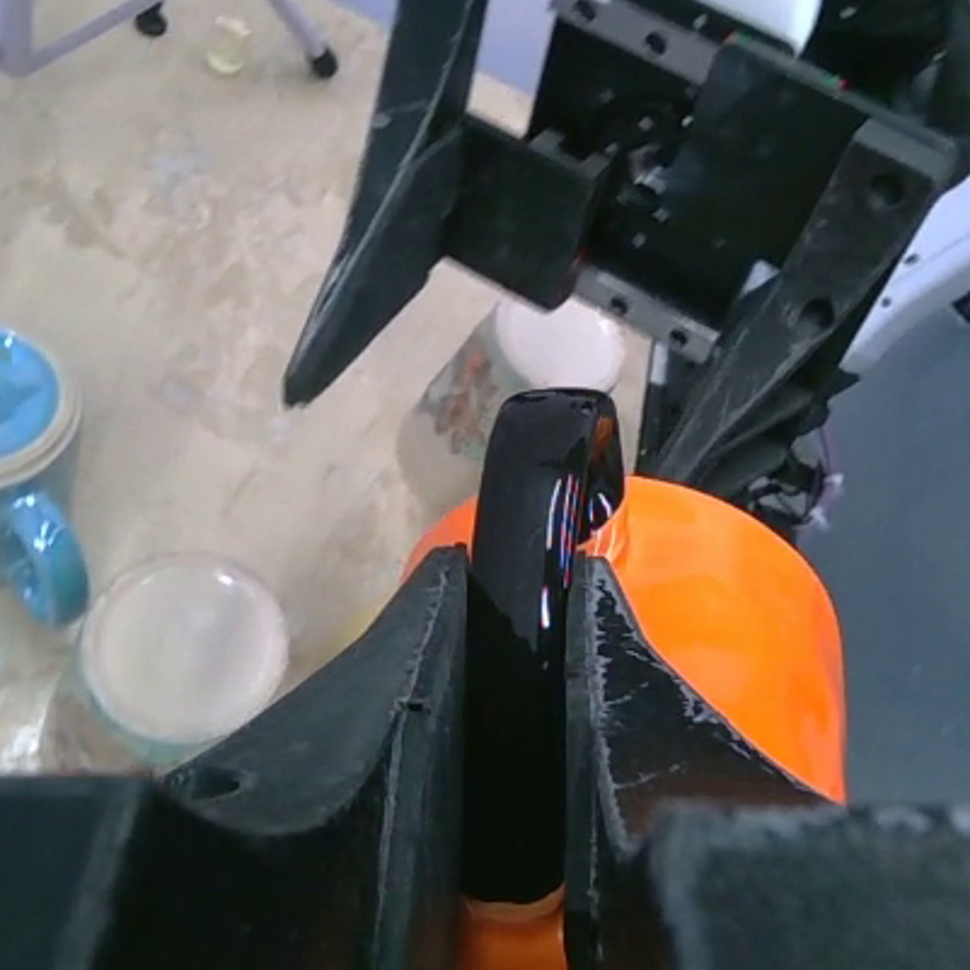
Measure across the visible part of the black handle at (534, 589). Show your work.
Real span ≈ 7.2 cm
Edges: (486, 901), (566, 390)
Apparent span = √((566 - 486)² + (901 - 390)²) = 517 px
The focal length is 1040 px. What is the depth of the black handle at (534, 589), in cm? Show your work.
Distance from the camera = focal length · real span / apparent span = 1040 · 7.2 / 517 = 14.5 cm
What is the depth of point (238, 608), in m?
0.400
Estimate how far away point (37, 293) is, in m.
0.577
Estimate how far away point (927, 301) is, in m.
0.585
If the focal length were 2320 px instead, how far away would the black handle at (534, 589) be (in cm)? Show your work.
Distance from the camera = focal length · real span / apparent span = 2320 · 7.2 / 517 = 32.3 cm
